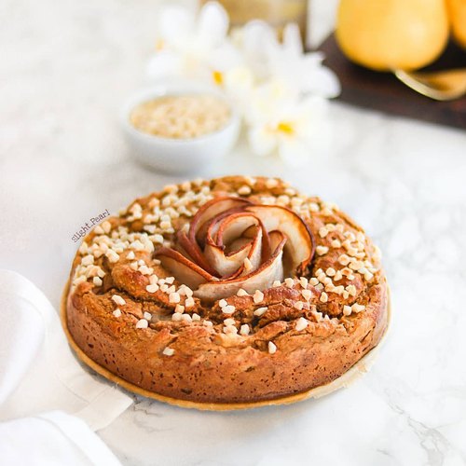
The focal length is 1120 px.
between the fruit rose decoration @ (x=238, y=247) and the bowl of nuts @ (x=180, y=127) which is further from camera the bowl of nuts
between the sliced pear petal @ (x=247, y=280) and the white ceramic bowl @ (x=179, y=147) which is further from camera the white ceramic bowl
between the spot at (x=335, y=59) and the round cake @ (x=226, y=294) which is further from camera the spot at (x=335, y=59)
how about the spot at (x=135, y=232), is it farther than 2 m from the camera no
